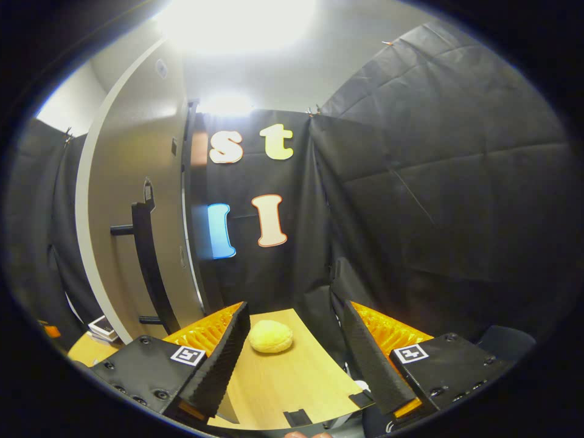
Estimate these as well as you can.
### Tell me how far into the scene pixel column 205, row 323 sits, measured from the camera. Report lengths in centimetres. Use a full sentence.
Relative to the camera, pixel column 205, row 323 sits at a depth of 10.1 cm.

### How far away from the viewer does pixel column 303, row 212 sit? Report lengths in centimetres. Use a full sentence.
From the lens, pixel column 303, row 212 is about 107.1 cm away.

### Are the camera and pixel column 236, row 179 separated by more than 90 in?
no

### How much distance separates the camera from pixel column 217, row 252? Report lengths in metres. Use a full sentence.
From where the picture was taken, pixel column 217, row 252 is about 0.860 m away.

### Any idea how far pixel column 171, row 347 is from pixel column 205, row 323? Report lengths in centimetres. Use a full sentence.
The vector from pixel column 171, row 347 to pixel column 205, row 323 has a length of 4.2 cm.

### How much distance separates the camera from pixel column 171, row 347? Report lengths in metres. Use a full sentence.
The estimated depth of pixel column 171, row 347 from the camera is 0.060 m.

